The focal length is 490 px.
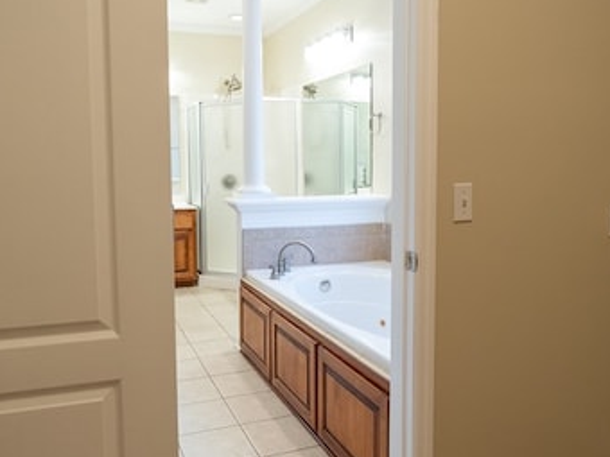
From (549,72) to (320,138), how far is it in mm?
2824

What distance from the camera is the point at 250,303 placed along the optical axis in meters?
3.12

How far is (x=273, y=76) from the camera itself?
5.52 metres

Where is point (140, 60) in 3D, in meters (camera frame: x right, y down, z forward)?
(-0.37, -0.38, 1.05)

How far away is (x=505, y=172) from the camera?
1.61 metres

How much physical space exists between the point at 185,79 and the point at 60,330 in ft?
16.3

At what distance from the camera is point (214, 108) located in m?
4.82

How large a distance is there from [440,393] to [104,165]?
1.21 meters

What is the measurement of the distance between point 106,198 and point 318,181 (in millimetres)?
3447

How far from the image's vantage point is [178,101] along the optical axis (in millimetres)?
5574

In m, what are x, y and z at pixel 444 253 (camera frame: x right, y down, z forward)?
(0.42, 0.07, 1.55)

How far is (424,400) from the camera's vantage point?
1.56 m

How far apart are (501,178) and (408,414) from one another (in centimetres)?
80

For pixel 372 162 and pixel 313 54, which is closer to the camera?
pixel 372 162

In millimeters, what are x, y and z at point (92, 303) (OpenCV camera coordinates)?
(-482, 167, 1091)

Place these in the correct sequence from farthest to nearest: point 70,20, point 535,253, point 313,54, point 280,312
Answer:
point 313,54
point 280,312
point 535,253
point 70,20

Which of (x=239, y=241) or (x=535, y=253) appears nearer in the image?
(x=535, y=253)

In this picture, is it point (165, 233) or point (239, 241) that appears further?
point (239, 241)

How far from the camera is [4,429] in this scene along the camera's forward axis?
106 centimetres

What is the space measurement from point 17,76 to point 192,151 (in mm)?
4265

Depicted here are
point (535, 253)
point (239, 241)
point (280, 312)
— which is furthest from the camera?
point (239, 241)

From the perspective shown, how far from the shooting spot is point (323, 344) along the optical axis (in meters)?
2.18

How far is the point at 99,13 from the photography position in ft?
3.33
